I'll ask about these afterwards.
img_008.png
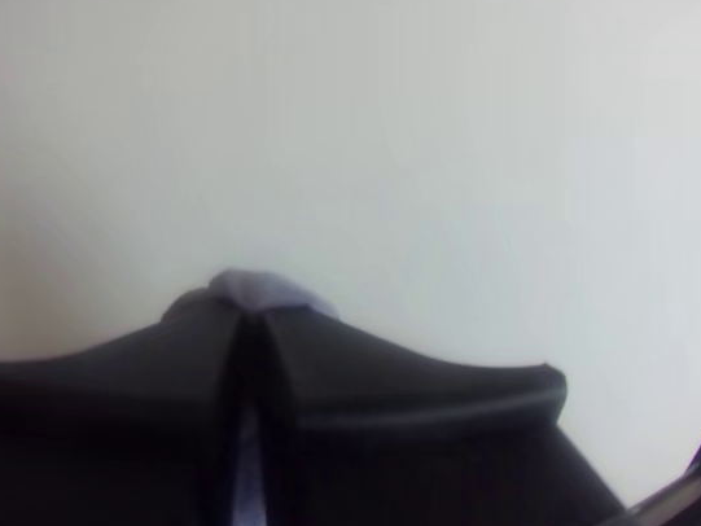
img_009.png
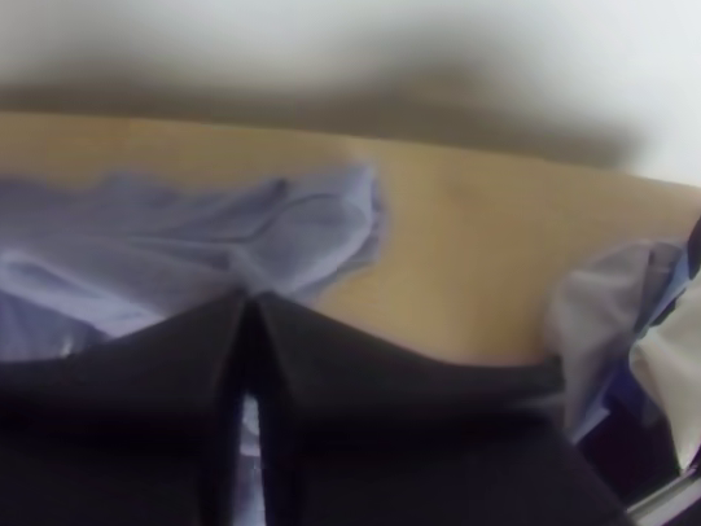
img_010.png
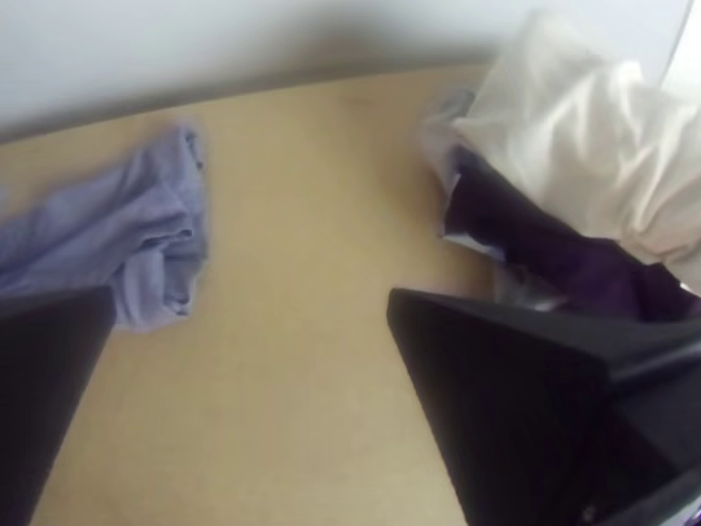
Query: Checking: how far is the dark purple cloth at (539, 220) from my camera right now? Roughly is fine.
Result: 30 cm.
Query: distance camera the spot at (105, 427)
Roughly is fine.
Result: 35 cm.
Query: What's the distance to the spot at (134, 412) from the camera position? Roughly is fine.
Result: 36 cm.
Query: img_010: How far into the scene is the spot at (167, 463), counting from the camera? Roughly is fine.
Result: 34 cm.
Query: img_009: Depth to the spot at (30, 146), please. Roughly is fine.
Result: 34 cm.
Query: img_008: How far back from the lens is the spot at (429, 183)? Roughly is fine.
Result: 53 cm.
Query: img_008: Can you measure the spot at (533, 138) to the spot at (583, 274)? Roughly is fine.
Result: 19 cm.
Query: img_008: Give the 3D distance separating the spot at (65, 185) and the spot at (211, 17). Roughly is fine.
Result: 38 cm.
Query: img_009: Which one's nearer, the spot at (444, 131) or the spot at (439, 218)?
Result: The spot at (439, 218).
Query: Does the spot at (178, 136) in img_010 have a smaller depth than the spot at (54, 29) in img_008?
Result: Yes.
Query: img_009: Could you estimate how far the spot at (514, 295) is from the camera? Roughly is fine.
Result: 27 cm.
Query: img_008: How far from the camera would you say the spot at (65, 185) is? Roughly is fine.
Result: 63 cm.
